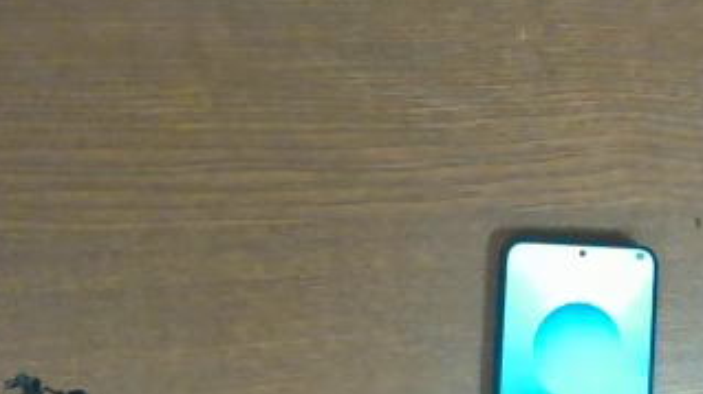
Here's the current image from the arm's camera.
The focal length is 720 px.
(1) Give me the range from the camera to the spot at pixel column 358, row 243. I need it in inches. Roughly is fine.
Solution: About 13 in
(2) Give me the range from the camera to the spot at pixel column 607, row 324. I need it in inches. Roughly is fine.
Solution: About 13 in
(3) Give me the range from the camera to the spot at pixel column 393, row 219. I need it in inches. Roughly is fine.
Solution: About 13 in
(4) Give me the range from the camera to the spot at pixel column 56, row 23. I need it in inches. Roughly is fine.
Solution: About 13 in
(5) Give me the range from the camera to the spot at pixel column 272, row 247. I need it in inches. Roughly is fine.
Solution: About 13 in
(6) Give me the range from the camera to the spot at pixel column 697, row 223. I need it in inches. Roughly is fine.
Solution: About 13 in
